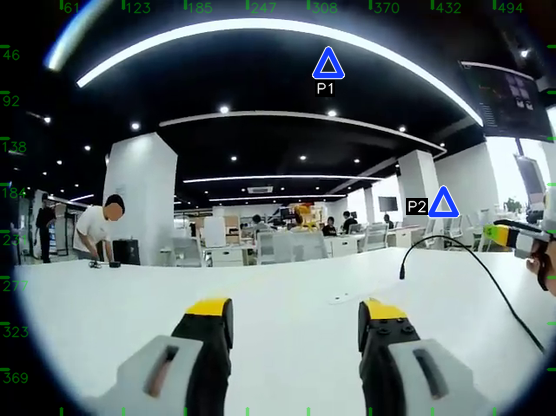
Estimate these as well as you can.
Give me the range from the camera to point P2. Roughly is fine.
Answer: About 3.8 metres.
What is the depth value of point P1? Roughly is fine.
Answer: About 1.7 metres.
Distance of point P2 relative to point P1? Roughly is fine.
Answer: About 4.6 metres.
